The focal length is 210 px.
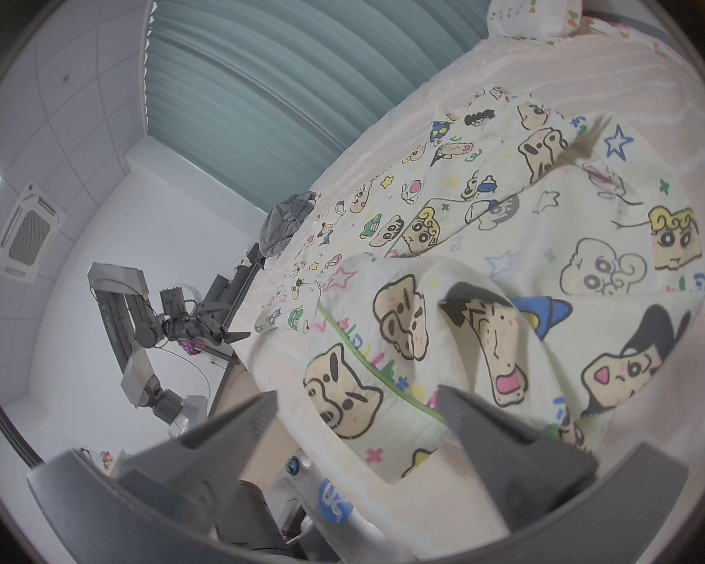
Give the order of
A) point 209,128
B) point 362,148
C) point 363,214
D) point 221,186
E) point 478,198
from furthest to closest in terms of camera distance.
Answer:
point 221,186 → point 209,128 → point 362,148 → point 363,214 → point 478,198

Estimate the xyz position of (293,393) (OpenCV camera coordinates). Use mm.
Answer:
(-76, 143, 237)

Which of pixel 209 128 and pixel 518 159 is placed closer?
pixel 518 159

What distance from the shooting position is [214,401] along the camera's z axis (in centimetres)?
226.2

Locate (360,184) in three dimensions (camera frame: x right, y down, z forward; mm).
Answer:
(20, -244, 490)

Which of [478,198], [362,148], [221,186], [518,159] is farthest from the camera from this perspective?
[221,186]

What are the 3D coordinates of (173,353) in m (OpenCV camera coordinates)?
(-2.337, 0.912, 2.048)

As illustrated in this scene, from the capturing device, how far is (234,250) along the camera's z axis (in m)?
2.58

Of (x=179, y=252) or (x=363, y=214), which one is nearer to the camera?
(x=363, y=214)

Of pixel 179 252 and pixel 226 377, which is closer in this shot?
pixel 179 252

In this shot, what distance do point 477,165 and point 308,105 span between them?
1769mm

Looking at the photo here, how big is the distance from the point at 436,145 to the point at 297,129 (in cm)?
178.9

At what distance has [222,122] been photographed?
1533 millimetres

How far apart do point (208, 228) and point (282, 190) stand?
1.15m

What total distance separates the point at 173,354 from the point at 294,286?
289.6 cm

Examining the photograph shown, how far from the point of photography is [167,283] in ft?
6.86

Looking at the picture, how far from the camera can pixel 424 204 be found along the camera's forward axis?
215mm

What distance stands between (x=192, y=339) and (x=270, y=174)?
2235 millimetres

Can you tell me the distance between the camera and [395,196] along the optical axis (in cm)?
29.5

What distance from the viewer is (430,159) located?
259 mm

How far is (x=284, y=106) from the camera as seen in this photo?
1.33m

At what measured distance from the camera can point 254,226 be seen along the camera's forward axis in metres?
2.67

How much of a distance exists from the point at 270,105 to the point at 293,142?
1.295ft
